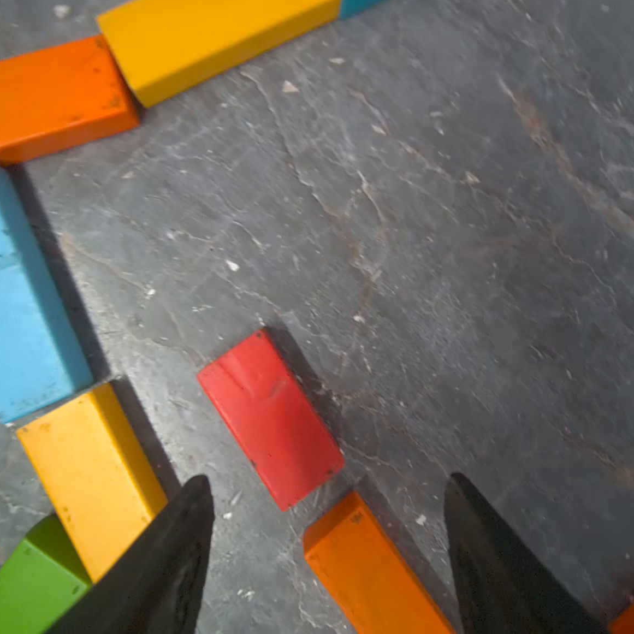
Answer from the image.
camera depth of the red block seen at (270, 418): 0.143 m
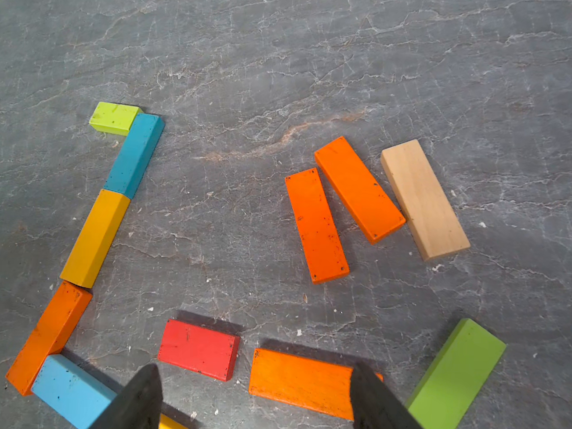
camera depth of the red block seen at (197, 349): 0.231 m
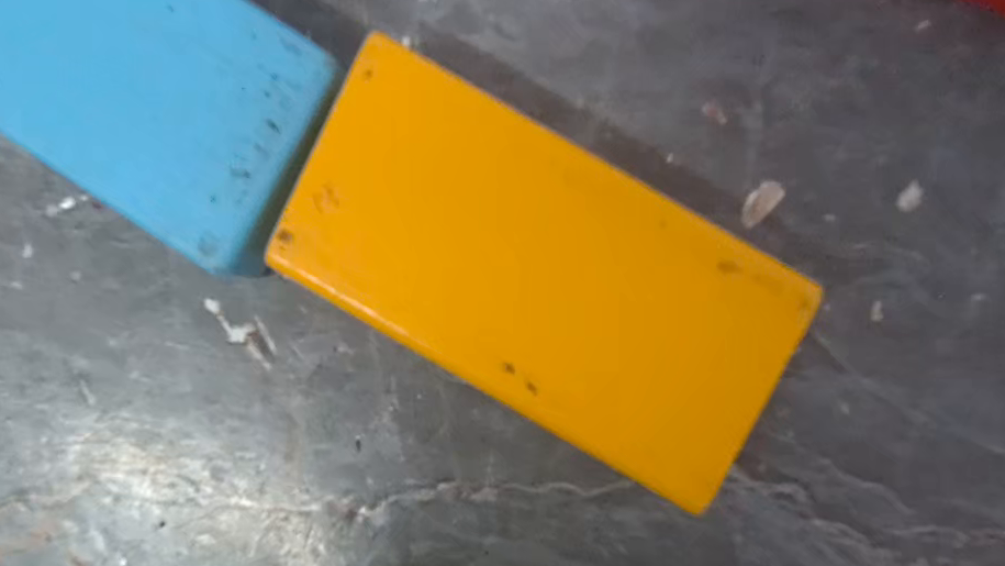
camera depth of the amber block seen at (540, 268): 0.087 m
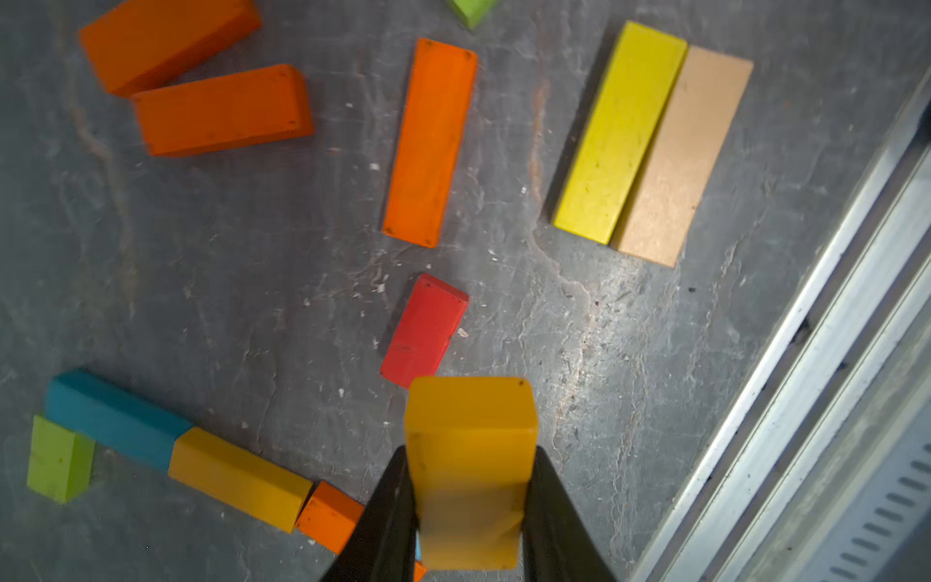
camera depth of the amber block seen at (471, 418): 0.072 m
